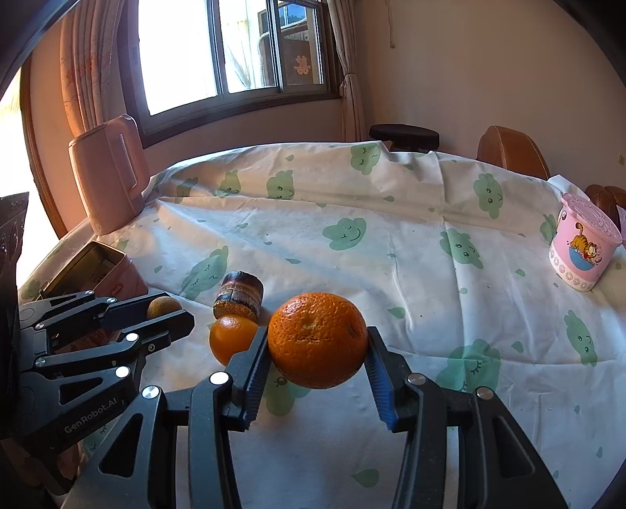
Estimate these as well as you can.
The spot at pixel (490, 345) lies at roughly 13.2 centimetres from the camera.
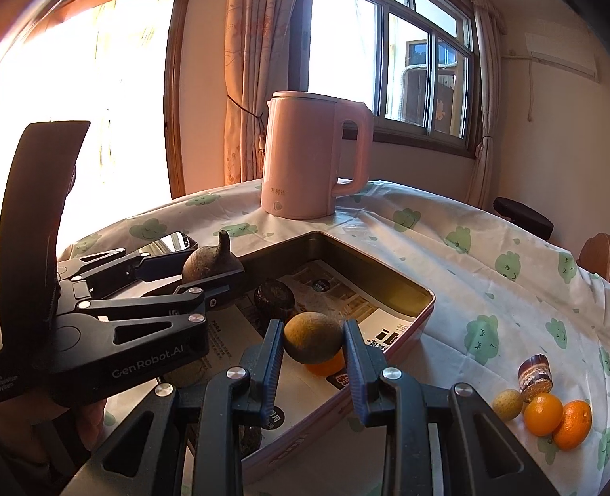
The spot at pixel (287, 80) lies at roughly 92.2 centimetres from the camera.
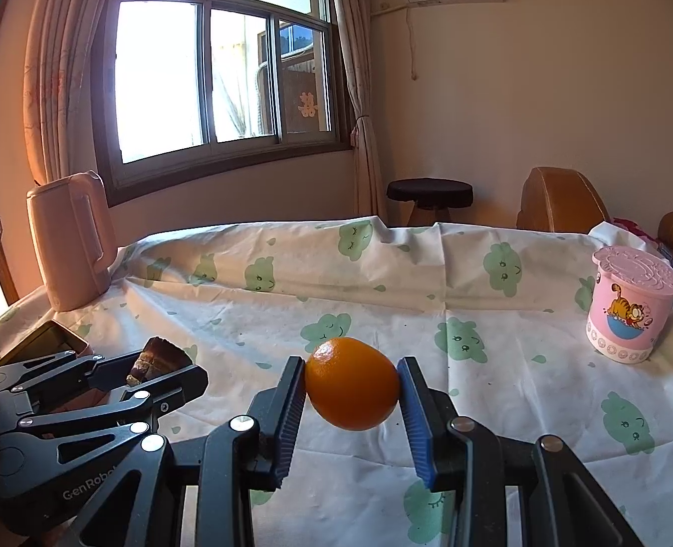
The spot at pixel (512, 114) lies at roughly 174.4 centimetres from the camera.
